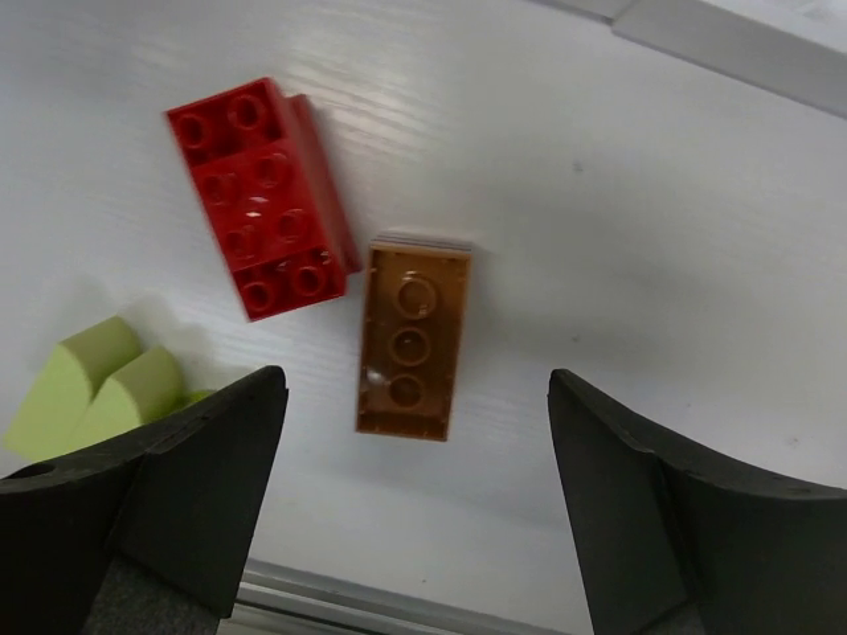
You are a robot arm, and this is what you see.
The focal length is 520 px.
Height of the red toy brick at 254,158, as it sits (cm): 4
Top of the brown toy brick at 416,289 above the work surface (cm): 3
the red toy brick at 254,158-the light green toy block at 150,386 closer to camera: red toy brick
